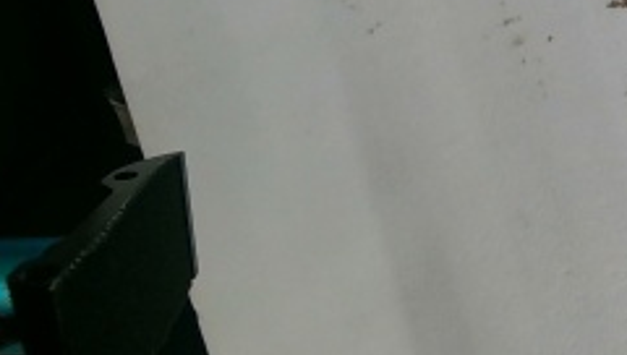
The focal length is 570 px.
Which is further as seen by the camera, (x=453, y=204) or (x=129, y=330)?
(x=453, y=204)

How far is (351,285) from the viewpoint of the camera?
265mm

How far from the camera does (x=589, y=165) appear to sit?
9.95 inches

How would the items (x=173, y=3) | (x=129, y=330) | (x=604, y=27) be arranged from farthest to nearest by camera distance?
(x=173, y=3) → (x=604, y=27) → (x=129, y=330)

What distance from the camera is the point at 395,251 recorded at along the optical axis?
26.3 centimetres

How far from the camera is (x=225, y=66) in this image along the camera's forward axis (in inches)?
10.76

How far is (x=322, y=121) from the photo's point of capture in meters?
0.268

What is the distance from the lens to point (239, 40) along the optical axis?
273mm

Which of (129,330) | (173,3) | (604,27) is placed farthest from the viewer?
(173,3)

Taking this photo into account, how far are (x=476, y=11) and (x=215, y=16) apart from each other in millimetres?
125

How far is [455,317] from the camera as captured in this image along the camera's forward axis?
0.851 ft

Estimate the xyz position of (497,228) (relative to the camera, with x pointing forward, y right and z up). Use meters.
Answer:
(0.258, 0.085, -0.023)

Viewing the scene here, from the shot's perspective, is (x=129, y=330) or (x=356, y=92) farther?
(x=356, y=92)

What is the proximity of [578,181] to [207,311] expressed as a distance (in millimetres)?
182

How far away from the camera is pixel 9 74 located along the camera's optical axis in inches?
14.45

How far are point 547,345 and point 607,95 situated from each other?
0.119 meters

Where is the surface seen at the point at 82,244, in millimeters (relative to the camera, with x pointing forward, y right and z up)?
(73, -28, -8)

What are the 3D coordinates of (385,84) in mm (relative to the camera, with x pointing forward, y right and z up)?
(264, 34, 44)

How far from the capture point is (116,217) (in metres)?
0.079

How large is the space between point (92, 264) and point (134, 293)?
12 millimetres

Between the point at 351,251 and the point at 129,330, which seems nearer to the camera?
the point at 129,330

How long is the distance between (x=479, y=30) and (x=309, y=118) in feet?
0.297
